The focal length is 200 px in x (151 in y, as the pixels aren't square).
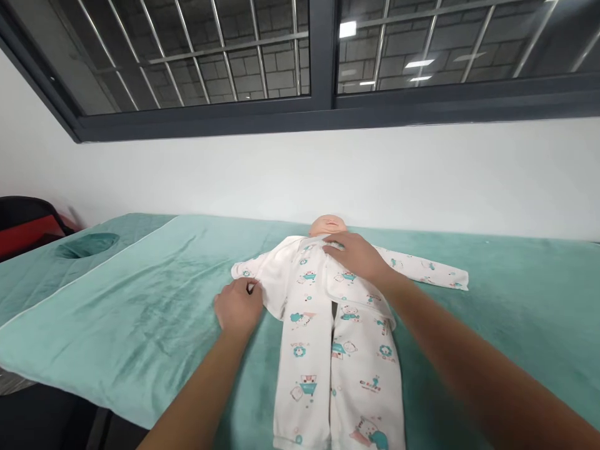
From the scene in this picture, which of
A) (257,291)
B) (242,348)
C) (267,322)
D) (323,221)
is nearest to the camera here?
(242,348)

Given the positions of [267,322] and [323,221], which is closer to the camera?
[267,322]

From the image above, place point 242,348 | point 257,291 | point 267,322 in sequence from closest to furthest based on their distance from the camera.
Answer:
point 242,348 < point 267,322 < point 257,291

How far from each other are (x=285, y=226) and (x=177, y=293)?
373 mm

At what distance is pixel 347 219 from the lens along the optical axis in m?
0.713

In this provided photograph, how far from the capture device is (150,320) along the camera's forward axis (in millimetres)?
367

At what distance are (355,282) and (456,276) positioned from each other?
0.243 meters

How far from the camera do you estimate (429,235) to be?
1.977ft

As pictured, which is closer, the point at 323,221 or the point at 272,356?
the point at 272,356

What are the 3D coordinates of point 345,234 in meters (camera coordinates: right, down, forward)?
(0.091, 0.025, 0.396)

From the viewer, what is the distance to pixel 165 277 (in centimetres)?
47.5

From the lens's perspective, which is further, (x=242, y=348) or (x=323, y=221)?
(x=323, y=221)

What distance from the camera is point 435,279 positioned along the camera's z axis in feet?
1.319

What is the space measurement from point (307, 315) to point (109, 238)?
2.692ft

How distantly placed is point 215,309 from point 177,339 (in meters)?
0.078

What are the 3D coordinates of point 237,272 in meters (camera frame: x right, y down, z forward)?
(-0.142, 0.143, 0.449)

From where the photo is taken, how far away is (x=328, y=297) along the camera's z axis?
0.315m

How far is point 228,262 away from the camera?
50.4 centimetres

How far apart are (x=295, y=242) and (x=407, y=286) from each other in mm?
264

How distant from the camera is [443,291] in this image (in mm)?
389

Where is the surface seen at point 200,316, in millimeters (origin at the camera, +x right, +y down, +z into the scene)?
(-188, 228, 371)

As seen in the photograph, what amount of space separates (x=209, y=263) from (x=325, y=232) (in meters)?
0.314

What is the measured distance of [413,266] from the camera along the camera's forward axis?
0.424 meters
